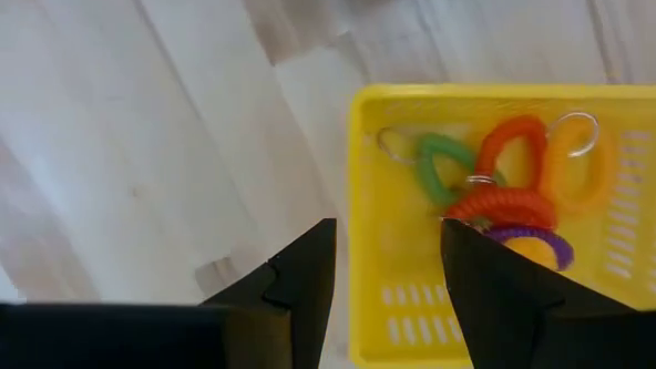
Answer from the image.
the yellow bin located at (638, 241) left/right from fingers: right by 0.132 m
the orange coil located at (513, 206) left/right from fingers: right by 0.062 m
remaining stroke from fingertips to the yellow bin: 0.061 m
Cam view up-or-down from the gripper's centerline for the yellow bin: down
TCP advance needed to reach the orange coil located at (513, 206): 0.052 m
